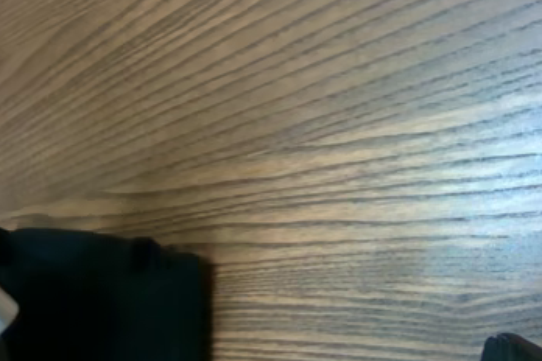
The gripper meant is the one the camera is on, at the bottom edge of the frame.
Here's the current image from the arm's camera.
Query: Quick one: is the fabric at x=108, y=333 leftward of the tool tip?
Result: Yes.
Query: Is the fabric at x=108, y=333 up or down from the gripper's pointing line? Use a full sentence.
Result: For pointing at the fabric at x=108, y=333, the required vertical shift in gripper coordinates is down.
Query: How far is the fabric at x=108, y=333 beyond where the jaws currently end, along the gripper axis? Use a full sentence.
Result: The approach depth from the fingertips to the fabric at x=108, y=333 is about 127 millimeters.
